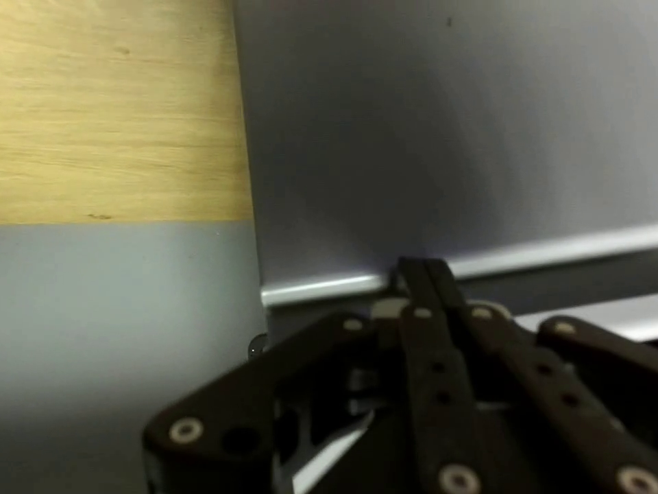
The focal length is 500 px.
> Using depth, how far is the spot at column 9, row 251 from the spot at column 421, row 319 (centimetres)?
About 65.7 cm, straight-line.
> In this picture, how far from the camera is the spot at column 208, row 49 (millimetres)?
Around 471 mm.
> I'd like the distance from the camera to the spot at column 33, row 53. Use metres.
Depth: 0.447 m.
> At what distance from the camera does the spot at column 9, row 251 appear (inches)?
I'd estimate 24.7 in.
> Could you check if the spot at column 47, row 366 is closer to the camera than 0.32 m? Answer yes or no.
No
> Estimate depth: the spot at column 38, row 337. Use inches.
That's 23.4 in.
